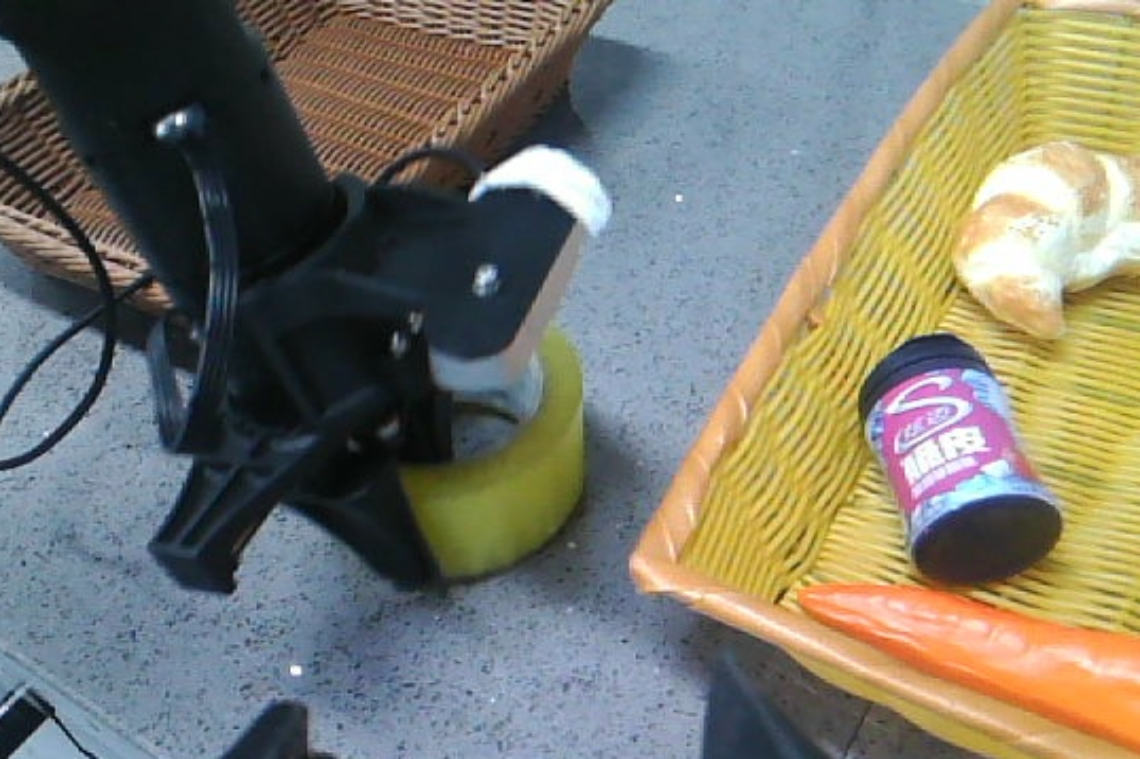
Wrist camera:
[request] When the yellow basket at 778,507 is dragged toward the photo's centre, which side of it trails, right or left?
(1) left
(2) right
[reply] 2
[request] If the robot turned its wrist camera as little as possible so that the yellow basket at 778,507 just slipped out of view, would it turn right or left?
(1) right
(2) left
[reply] 2
